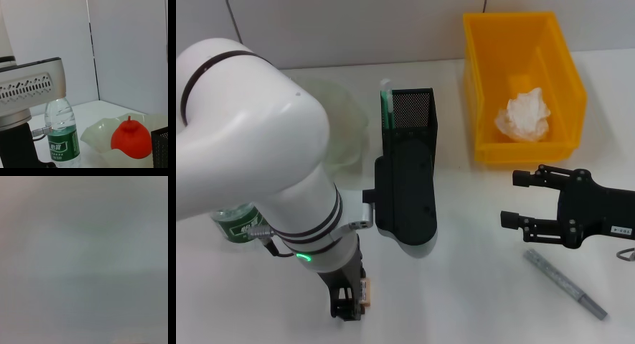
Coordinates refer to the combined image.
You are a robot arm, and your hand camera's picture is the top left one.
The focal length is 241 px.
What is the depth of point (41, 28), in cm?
87.9
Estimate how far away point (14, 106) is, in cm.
26.8
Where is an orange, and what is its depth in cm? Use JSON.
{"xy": [129, 137], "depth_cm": 48.6}
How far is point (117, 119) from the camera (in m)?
0.601
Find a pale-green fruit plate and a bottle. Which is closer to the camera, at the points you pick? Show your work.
Pale-green fruit plate: pixel (98, 133), depth ≈ 56.0 cm
Bottle: pixel (62, 136), depth ≈ 45.9 cm
Depths: 45.9 < 56.0
Closer to the camera: bottle
